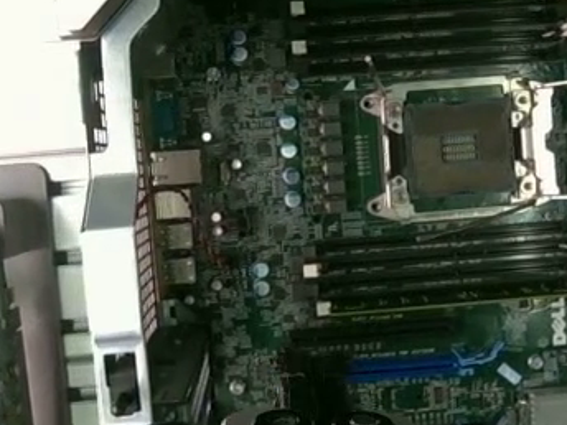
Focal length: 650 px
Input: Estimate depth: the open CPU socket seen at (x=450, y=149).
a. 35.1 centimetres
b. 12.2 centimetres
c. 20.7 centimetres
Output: a.
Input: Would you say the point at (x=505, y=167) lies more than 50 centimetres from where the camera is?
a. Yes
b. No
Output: b.
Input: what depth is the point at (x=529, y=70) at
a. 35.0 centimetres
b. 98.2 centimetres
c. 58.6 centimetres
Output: a.
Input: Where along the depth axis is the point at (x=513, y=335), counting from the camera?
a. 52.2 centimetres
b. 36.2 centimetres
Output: b.
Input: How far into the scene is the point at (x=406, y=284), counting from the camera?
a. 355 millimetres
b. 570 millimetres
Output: a.
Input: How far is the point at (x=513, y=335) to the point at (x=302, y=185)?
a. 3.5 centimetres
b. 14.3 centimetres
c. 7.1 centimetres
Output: b.
